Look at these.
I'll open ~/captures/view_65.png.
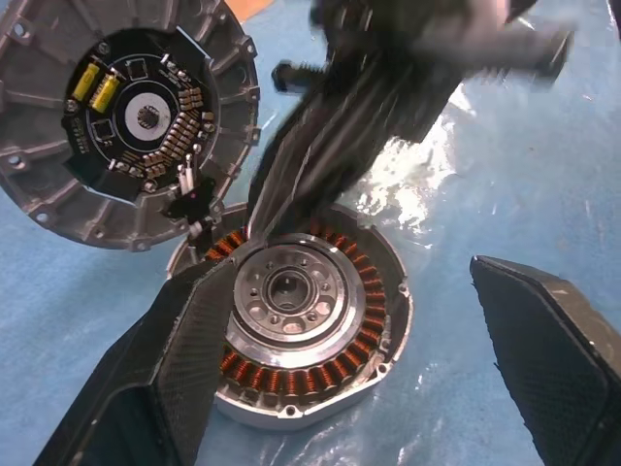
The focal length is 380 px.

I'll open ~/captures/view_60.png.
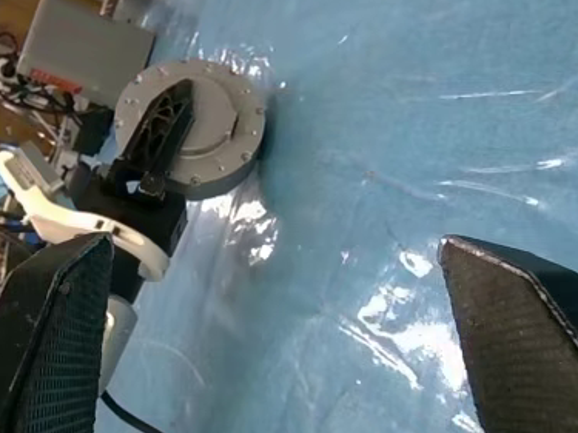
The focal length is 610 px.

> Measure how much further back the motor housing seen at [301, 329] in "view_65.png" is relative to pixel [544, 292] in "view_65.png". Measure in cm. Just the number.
6.7
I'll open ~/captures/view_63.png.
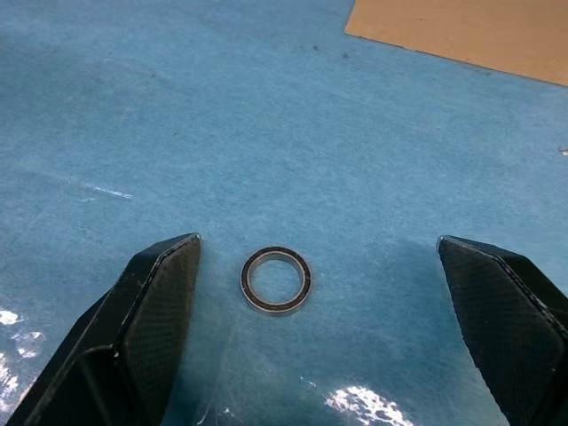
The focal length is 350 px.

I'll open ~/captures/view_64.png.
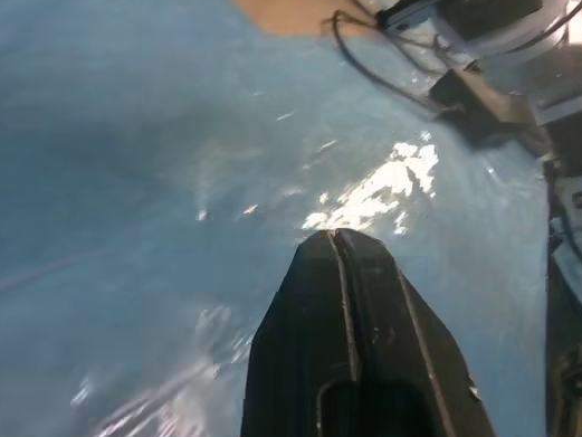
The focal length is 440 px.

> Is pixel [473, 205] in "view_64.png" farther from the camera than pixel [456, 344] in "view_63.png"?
Yes.
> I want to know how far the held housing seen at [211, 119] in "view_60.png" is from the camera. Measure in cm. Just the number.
36.0
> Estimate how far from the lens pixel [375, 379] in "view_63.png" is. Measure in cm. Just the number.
9.3
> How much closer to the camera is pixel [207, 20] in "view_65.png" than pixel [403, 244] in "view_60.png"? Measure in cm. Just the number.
11.2
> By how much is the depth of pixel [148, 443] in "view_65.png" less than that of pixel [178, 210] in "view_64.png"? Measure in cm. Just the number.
15.1
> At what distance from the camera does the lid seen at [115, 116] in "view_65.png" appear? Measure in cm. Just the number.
11.9
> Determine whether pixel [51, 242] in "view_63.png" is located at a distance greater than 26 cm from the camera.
No.
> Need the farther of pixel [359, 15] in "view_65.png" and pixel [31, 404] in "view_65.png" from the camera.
pixel [31, 404] in "view_65.png"
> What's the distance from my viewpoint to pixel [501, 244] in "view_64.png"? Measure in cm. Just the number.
43.2
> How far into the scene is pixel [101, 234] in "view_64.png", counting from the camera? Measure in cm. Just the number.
17.9
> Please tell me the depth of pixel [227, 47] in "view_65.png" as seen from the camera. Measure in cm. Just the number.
13.4
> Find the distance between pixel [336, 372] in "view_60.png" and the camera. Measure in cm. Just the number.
24.5
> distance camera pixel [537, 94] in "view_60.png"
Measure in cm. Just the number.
20.3
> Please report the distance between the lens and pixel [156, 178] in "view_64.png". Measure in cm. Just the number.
21.6
